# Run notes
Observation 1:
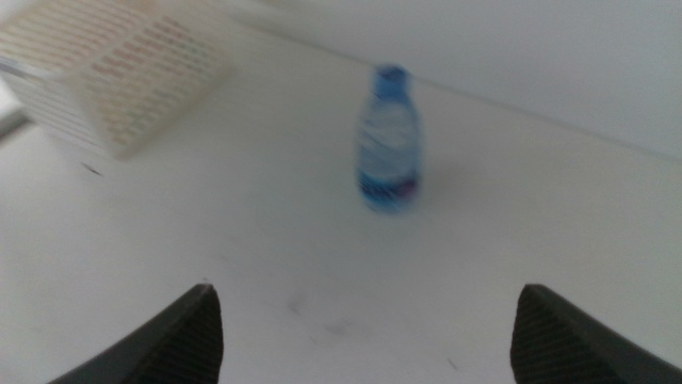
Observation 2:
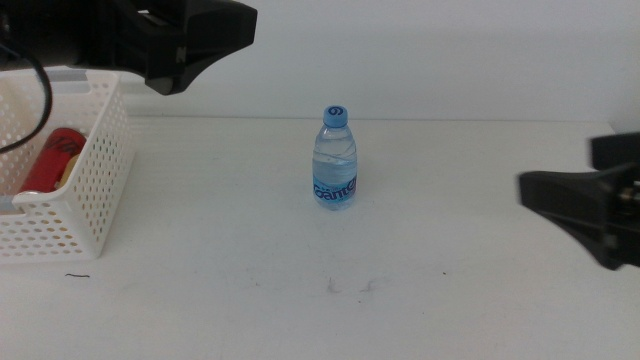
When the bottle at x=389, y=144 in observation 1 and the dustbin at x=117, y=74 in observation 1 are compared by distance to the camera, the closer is the bottle.
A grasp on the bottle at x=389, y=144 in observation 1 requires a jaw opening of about 0.062 m.
